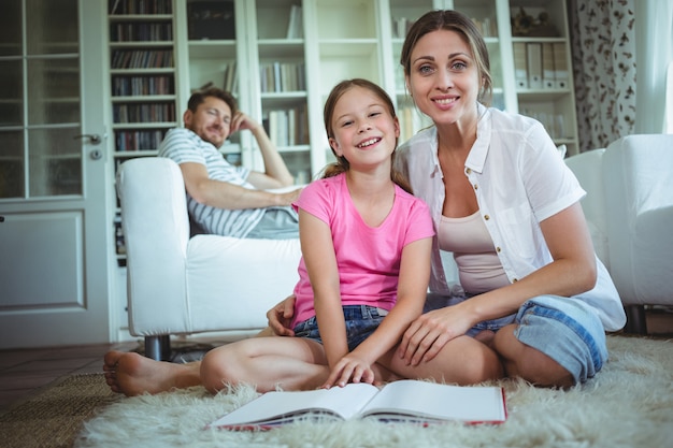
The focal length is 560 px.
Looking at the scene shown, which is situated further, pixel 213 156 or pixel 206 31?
pixel 206 31

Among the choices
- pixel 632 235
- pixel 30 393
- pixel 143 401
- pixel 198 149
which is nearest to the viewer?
pixel 143 401

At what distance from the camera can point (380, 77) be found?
3.53 metres

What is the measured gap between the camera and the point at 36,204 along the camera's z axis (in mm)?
2797

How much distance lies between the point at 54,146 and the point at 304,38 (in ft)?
5.12

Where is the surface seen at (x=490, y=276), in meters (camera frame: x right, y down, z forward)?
(0.32, 0.11, 1.16)

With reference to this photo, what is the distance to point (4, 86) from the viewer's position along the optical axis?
2.86 meters

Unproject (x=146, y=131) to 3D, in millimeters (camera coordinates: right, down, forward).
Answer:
(-1154, -562, 3412)

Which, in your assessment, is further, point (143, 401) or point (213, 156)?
point (213, 156)

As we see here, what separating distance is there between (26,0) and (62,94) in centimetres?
51

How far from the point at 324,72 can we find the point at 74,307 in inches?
80.1

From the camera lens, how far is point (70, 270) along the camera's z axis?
280 centimetres

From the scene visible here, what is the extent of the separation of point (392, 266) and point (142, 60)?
2845 mm

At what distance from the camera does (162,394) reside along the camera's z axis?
0.98 m

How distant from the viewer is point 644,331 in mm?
1704

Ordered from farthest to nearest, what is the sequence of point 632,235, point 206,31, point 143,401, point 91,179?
point 206,31 → point 91,179 → point 632,235 → point 143,401

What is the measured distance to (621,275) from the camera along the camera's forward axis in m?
1.67

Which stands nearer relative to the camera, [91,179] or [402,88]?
[91,179]

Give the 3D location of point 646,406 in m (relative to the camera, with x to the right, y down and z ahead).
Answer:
(0.40, 0.24, 0.73)

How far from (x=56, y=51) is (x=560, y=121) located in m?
3.00

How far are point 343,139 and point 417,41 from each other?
25cm

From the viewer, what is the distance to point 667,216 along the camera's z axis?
151 cm

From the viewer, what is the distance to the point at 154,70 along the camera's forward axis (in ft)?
11.0
